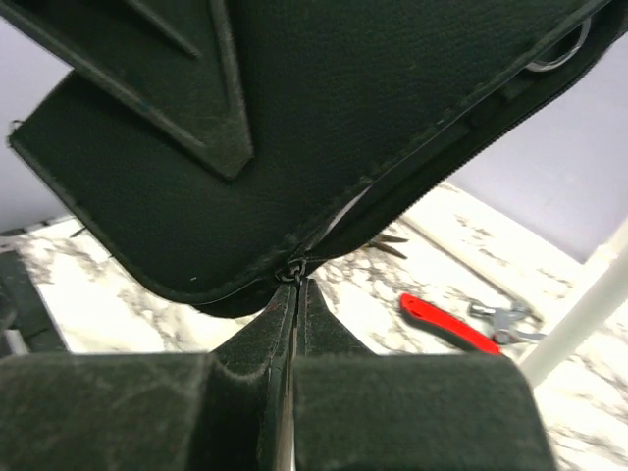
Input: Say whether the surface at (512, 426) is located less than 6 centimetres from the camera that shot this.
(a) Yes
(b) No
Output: a
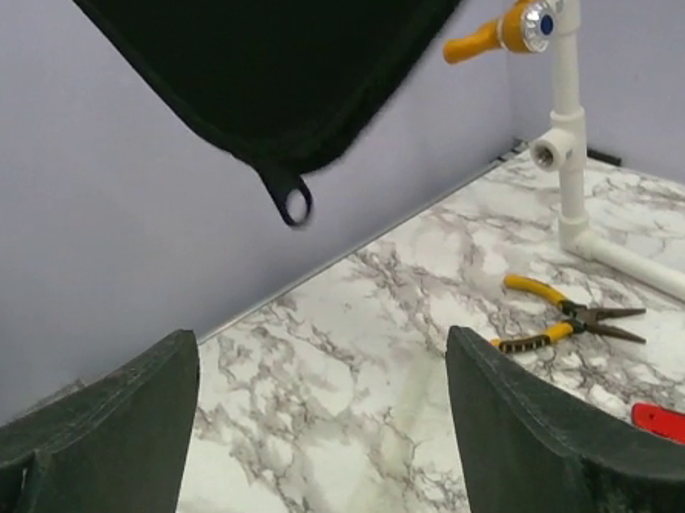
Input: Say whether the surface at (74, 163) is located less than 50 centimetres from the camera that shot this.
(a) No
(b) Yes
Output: a
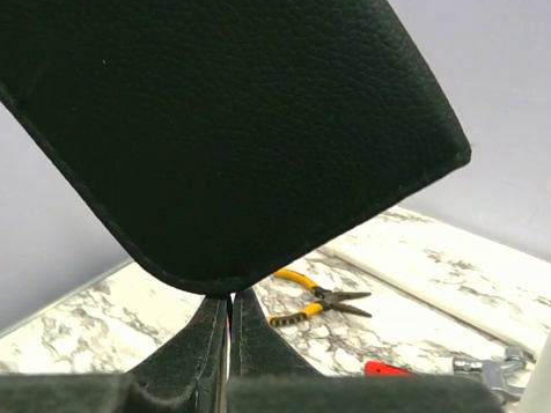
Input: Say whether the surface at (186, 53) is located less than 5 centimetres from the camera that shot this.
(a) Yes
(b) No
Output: b
